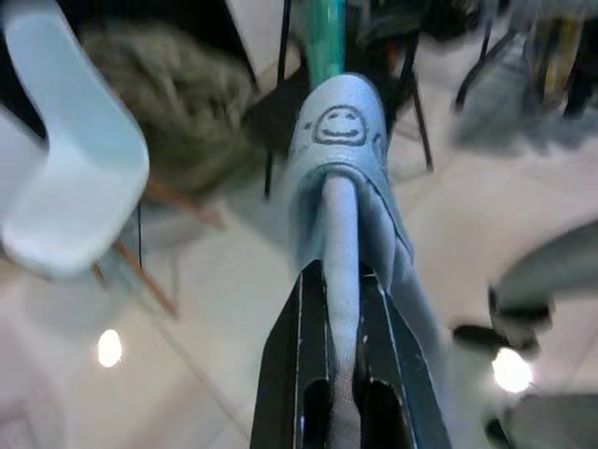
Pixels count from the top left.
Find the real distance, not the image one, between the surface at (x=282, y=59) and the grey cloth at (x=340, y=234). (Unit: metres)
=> Close to 1.10 metres.
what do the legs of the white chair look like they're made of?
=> wood
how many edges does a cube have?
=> 12
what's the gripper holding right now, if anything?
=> a light blue-grey piece of cloth
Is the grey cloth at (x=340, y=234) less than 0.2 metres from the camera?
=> Yes.
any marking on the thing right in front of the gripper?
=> Yes, it has a smiley face outlined in a dark color.
